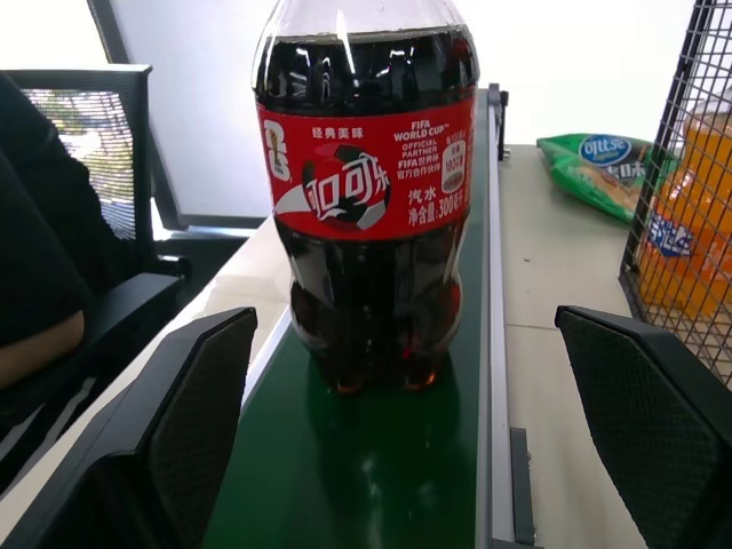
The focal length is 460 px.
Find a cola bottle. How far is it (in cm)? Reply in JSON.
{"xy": [395, 140], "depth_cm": 10.9}
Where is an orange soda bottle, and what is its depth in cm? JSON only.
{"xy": [684, 263], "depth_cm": 26.3}
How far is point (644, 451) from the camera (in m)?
0.07
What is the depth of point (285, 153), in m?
0.12
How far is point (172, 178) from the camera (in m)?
1.00
